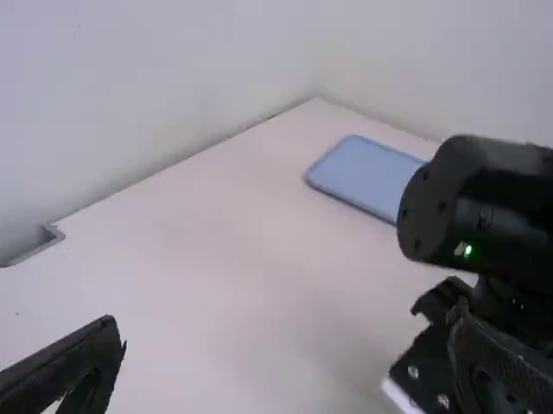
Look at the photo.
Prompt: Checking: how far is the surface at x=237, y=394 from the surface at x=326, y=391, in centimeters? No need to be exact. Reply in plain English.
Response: As the crow flies, the surface at x=237, y=394 to the surface at x=326, y=391 is 8 centimeters.

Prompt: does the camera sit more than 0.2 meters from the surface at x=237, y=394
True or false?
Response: true

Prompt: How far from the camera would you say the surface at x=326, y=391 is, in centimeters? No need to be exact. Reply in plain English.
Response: The camera is separated from the surface at x=326, y=391 by 30 centimeters.

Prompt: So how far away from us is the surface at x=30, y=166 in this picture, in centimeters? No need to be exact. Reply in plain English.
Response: The range from the camera to the surface at x=30, y=166 is 37 centimeters.

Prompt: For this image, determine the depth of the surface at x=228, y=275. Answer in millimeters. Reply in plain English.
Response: Relative to the camera, the surface at x=228, y=275 sits at a depth of 386 millimeters.

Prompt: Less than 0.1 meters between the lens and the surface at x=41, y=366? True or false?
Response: true

